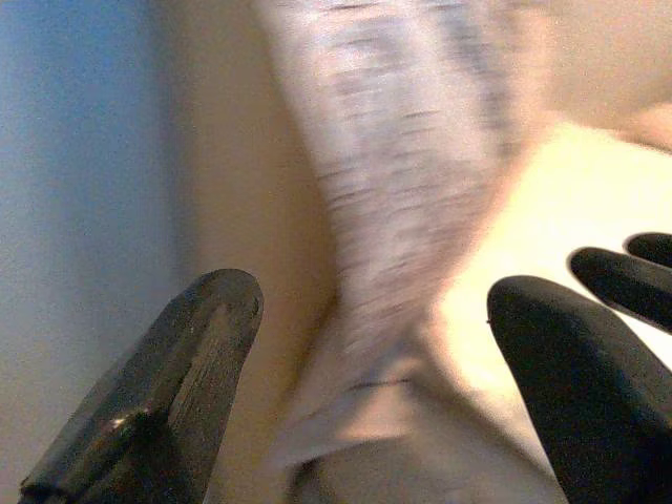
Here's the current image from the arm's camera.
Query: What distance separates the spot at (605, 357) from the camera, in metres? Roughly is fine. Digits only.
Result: 0.07
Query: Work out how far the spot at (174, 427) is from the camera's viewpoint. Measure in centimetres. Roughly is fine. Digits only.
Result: 6
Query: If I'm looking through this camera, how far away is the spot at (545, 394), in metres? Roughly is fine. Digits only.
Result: 0.08
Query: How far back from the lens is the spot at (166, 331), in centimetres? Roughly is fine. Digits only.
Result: 7
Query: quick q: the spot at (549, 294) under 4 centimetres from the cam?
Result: no
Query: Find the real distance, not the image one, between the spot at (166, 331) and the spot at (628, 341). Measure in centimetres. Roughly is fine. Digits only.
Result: 8
